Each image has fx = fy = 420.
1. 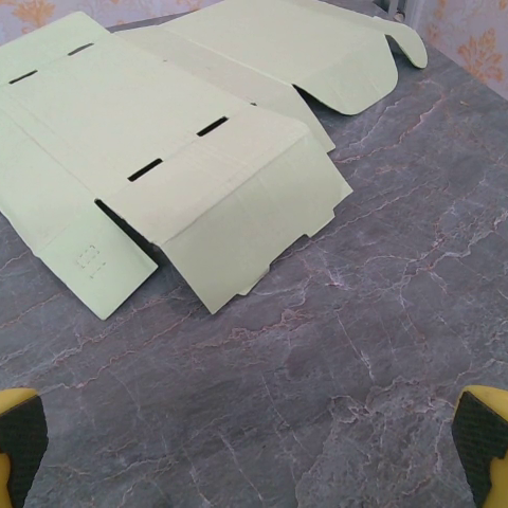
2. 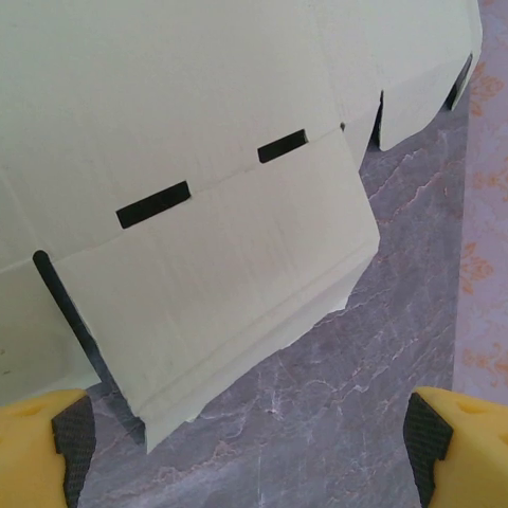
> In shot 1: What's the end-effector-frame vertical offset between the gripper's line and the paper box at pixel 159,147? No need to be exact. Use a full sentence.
The gripper's vertical error to the paper box at pixel 159,147, expressed in its own frame, is 26 millimeters up.
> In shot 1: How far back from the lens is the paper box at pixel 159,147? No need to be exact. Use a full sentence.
Looking through the camera, the paper box at pixel 159,147 is about 216 millimeters away.
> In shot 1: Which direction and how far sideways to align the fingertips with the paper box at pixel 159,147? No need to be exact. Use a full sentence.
The lateral shift required before the jaws line up with the paper box at pixel 159,147 is 46 millimeters left.
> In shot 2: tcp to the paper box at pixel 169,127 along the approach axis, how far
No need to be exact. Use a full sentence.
Ignoring sideways offset, the paper box at pixel 169,127 is ahead of the fingertips along the gripper's axis by 34 millimeters.
